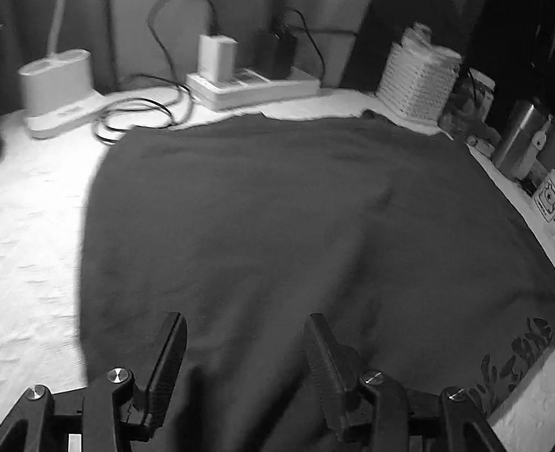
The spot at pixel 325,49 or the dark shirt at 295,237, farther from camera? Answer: spot at pixel 325,49
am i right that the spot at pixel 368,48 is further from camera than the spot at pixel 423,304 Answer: yes
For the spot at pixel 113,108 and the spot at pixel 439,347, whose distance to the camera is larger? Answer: spot at pixel 113,108
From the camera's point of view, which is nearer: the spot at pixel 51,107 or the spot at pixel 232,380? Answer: spot at pixel 232,380
